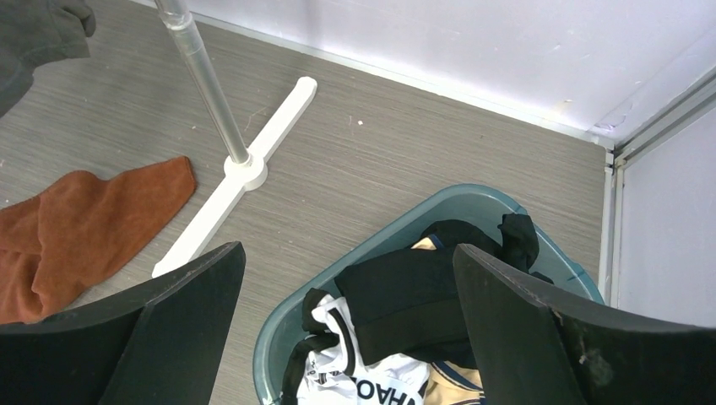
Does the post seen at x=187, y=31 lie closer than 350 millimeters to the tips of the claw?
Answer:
yes
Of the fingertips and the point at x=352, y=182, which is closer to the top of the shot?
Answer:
the point at x=352, y=182
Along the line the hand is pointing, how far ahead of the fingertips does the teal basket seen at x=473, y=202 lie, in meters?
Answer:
~0.216 meters
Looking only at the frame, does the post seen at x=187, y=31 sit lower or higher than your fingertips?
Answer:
higher
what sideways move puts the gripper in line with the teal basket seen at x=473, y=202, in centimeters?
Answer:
15.4 centimeters right
